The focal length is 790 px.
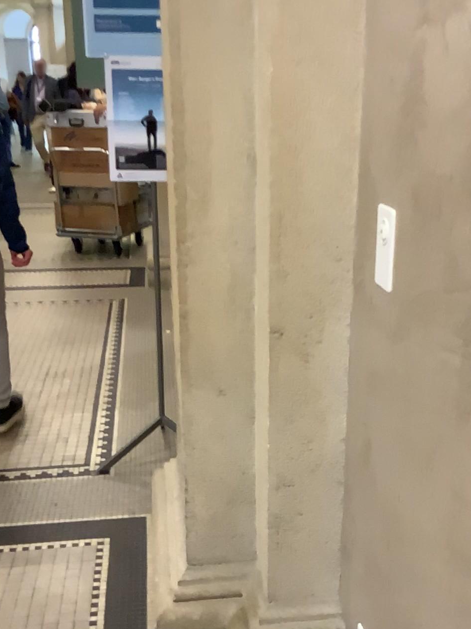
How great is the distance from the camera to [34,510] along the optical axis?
2.77m

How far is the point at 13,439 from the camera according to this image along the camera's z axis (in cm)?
332

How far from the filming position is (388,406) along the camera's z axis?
4.63ft

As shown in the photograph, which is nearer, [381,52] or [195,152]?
[381,52]

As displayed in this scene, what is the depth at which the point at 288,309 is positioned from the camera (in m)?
1.61

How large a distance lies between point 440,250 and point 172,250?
0.76 metres

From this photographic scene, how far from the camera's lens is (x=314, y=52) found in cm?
149

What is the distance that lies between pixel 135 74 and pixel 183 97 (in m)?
1.28

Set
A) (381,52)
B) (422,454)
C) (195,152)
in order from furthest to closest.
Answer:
(195,152), (381,52), (422,454)

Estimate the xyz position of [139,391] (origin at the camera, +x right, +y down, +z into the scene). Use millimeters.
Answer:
(-440, 353, 3597)

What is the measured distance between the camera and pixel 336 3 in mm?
1464

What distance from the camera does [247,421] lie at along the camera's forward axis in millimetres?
1865

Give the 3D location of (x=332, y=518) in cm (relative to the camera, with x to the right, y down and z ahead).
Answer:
(22, 47, 179)

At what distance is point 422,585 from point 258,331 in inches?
25.3

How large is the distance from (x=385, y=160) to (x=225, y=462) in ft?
2.80

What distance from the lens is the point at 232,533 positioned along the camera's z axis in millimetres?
1949

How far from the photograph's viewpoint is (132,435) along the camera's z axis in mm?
3321

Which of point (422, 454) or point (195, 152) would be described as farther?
point (195, 152)

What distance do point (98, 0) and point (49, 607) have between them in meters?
1.96

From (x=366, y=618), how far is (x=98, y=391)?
2422 millimetres

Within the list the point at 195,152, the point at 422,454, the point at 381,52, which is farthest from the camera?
the point at 195,152

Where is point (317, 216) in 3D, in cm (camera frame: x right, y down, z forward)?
(16, -19, 158)
